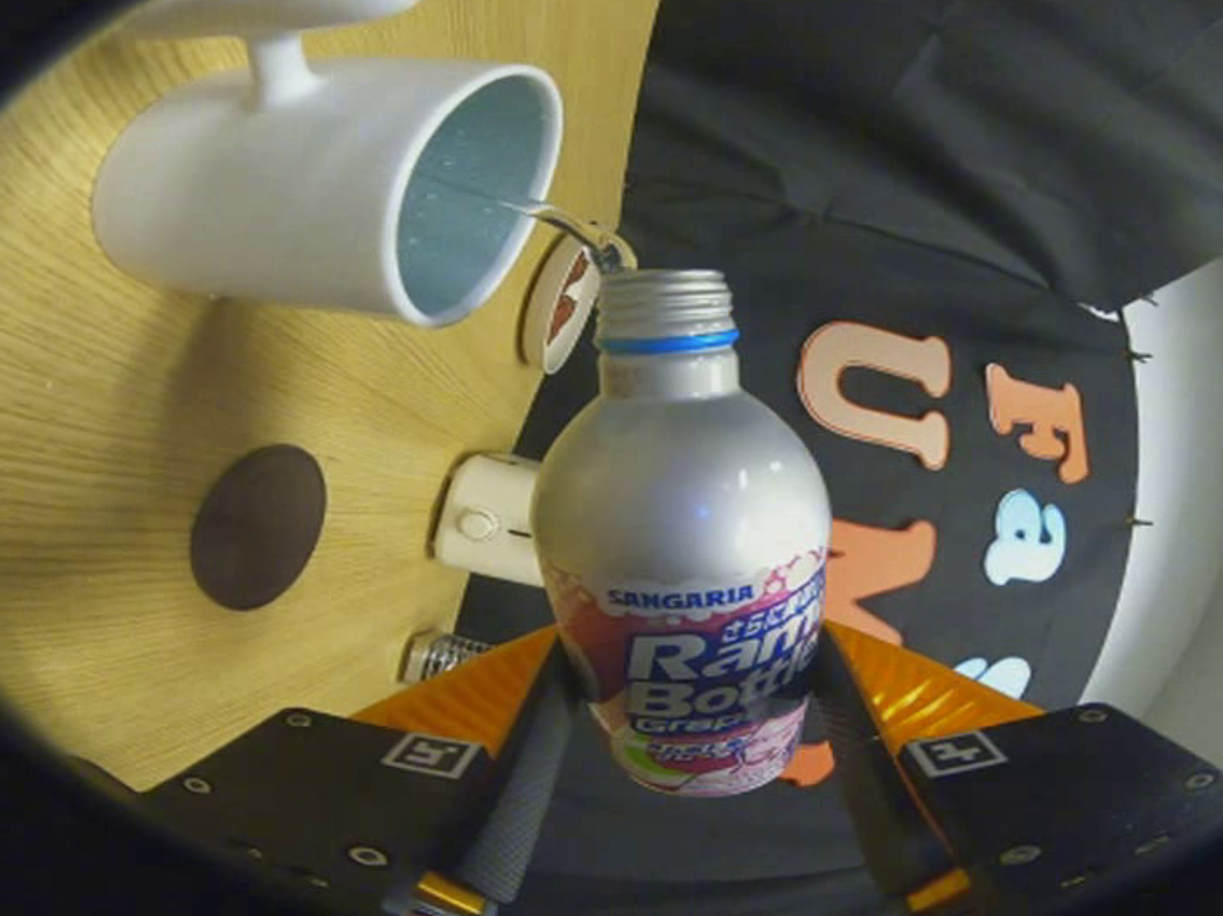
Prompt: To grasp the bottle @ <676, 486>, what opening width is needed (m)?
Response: 0.058 m

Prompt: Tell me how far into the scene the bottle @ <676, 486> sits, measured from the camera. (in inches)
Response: 3.8 in

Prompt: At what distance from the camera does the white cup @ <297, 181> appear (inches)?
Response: 2.8 in

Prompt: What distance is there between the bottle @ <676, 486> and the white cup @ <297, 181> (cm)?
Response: 9.1 cm

